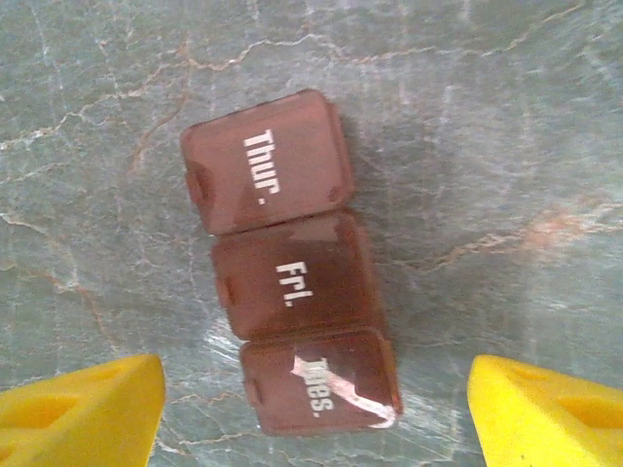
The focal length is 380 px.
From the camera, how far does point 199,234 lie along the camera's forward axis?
122 mm

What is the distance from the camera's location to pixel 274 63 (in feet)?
0.355

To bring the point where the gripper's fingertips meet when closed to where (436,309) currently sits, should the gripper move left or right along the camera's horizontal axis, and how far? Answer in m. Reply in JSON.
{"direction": "right", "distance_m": 0.035}

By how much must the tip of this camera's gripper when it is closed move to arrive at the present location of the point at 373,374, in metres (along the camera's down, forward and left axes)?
(0.001, 0.001, -0.014)

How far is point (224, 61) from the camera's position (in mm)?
111

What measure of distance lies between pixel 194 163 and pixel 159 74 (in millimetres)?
41

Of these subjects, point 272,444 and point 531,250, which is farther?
point 272,444

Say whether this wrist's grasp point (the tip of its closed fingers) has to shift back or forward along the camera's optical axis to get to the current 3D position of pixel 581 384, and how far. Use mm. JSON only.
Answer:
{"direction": "back", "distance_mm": 19}

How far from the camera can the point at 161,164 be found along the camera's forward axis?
4.76 inches

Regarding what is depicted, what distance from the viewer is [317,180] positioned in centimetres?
8.8

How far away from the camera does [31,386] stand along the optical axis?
72 millimetres

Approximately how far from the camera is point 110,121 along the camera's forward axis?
0.122m

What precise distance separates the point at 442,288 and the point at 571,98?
0.059 metres

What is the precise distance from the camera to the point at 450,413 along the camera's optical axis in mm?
115

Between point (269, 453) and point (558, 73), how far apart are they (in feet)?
0.475

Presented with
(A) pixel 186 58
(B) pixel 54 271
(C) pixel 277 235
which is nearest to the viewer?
(C) pixel 277 235

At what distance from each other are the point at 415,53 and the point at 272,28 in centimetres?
4.0

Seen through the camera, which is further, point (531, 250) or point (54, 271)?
point (54, 271)

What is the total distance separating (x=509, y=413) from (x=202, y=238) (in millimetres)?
95

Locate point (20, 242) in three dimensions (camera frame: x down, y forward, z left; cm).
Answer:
(0.5, 13.8, 10.8)

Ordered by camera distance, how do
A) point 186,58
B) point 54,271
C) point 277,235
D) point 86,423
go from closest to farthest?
point 86,423 < point 277,235 < point 186,58 < point 54,271

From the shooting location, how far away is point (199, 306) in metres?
0.127

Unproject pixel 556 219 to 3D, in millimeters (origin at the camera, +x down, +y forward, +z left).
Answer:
(-3, 100, -64)

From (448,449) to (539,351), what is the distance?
0.138 feet

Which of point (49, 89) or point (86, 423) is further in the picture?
point (49, 89)

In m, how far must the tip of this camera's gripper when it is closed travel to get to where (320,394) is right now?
0.009

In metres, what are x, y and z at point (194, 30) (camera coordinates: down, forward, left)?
(-0.059, 0.111, 0.036)
